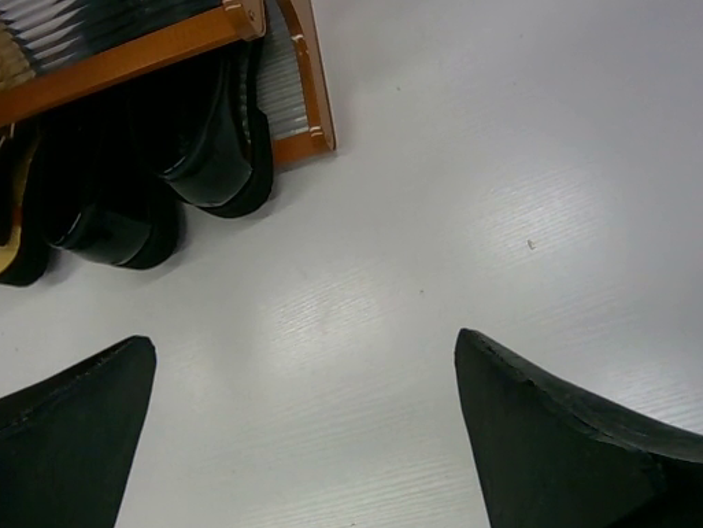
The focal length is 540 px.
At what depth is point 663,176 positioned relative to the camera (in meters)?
0.408

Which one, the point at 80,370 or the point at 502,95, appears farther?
the point at 502,95

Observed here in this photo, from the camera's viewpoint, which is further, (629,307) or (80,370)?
(629,307)

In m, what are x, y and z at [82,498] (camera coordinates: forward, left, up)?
(0.101, 0.053, -0.046)

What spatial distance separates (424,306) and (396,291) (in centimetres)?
2.6

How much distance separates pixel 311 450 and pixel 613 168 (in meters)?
0.332

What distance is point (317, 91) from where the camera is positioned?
0.442m

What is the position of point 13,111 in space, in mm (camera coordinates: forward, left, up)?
(372, 241, 109)

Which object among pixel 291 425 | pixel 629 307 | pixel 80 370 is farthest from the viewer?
pixel 291 425

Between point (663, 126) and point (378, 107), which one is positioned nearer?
point (663, 126)

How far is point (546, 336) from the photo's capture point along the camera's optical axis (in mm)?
422

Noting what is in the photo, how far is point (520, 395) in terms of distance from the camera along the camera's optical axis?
0.339ft

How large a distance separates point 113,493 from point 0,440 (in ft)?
0.155

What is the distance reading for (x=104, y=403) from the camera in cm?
11.2

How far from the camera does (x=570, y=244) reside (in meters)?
0.421

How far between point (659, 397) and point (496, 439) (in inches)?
13.63

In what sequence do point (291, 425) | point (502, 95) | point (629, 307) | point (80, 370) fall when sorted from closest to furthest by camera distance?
1. point (80, 370)
2. point (629, 307)
3. point (502, 95)
4. point (291, 425)

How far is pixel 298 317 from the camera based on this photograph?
47.4 centimetres

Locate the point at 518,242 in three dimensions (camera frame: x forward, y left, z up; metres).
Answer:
(0.431, -0.130, 0.017)

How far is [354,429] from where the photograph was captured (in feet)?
1.495

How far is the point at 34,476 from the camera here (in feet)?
0.277

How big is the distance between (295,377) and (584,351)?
0.234 meters

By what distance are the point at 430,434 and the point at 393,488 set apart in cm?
5.6
